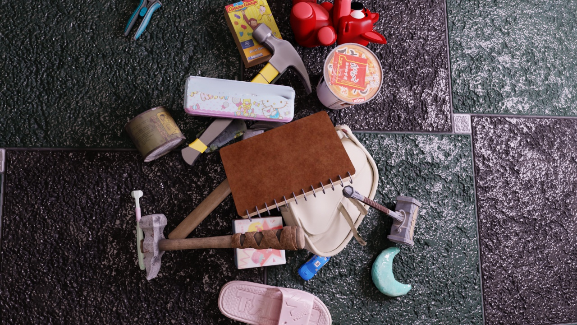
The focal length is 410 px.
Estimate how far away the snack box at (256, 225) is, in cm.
82.0
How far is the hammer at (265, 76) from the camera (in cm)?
83.5
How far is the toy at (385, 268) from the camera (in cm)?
89.1
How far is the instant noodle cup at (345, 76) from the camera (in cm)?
87.0
